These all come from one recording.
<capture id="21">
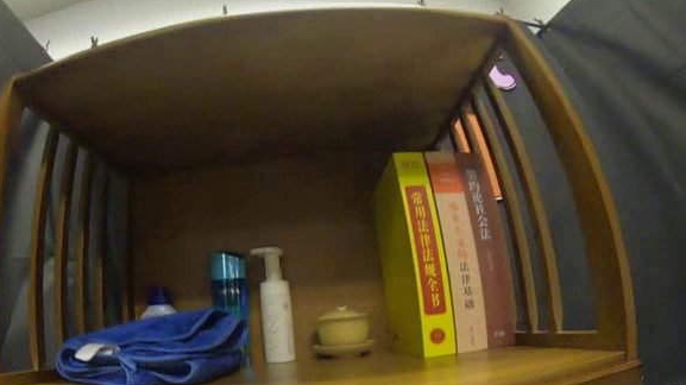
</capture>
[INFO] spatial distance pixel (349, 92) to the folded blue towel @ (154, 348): 0.434 metres
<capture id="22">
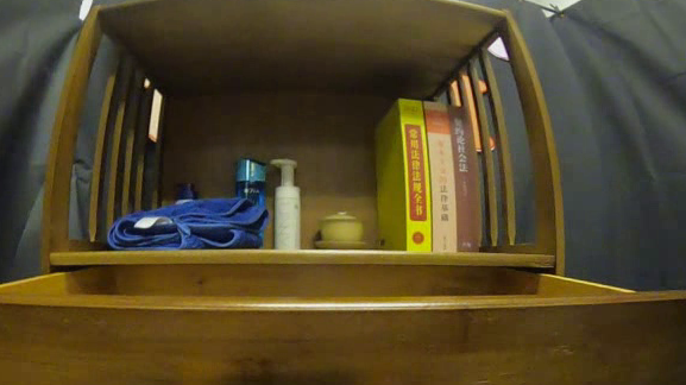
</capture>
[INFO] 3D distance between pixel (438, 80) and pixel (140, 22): 0.506 metres
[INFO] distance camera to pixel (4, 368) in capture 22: 0.101 metres
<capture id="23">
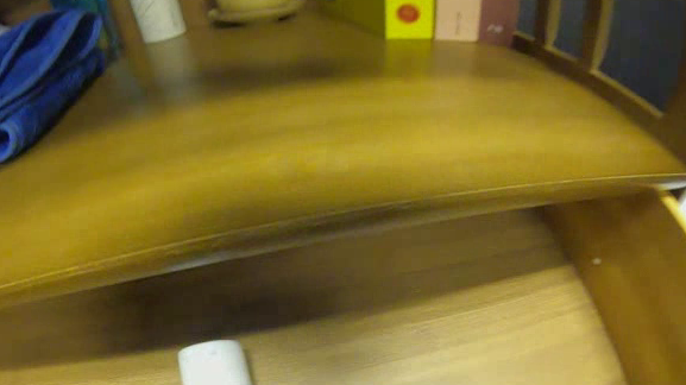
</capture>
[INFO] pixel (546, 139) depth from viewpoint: 0.164 metres
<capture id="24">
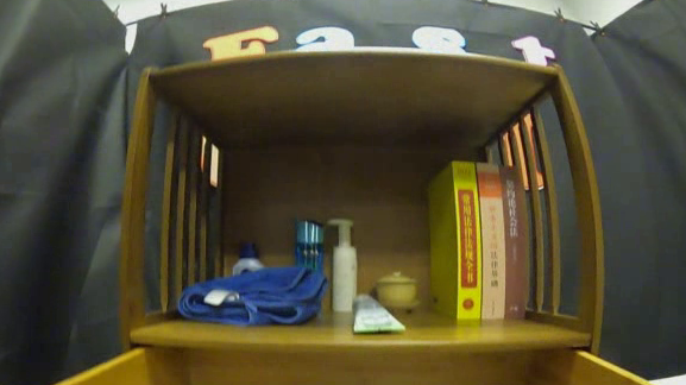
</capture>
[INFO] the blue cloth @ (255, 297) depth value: 0.478 metres
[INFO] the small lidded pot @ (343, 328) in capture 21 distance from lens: 0.484 metres
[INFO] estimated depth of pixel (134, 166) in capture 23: 0.144 metres
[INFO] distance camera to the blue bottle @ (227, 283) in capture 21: 0.529 metres
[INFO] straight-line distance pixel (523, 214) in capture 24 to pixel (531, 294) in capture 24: 0.145 metres
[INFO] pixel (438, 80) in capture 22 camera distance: 0.697 metres
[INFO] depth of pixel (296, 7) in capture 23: 0.341 metres
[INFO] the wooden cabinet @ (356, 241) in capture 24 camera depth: 0.762 metres
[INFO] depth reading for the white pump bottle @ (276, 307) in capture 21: 0.529 metres
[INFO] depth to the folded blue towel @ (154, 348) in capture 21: 0.300 metres
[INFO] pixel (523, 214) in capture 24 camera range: 0.589 metres
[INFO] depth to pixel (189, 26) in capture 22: 0.491 metres
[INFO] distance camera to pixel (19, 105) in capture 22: 0.765 metres
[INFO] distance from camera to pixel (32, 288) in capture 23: 0.100 metres
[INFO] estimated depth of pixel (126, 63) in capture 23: 0.281 metres
